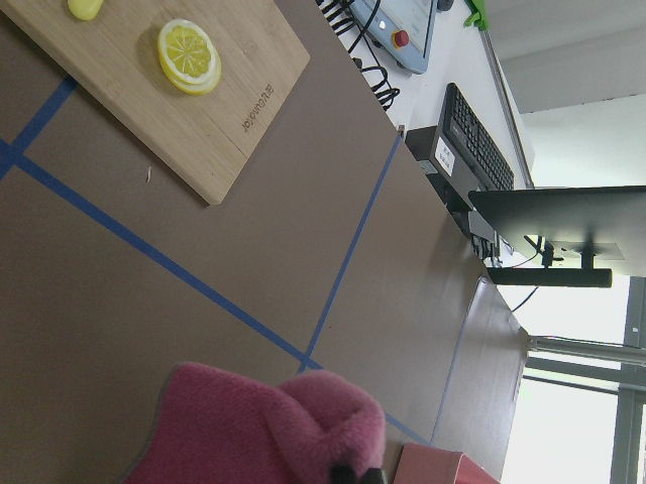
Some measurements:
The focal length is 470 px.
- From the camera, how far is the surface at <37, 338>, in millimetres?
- Approximately 369 millimetres.
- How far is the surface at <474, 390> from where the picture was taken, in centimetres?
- Roughly 99.3 centimetres from the viewpoint.
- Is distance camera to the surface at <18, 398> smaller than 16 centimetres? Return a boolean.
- False
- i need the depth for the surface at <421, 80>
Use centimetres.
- About 102.3 centimetres from the camera.
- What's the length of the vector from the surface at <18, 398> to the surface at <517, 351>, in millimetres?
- About 1114 millimetres, straight-line.
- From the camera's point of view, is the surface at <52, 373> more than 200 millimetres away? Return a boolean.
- True
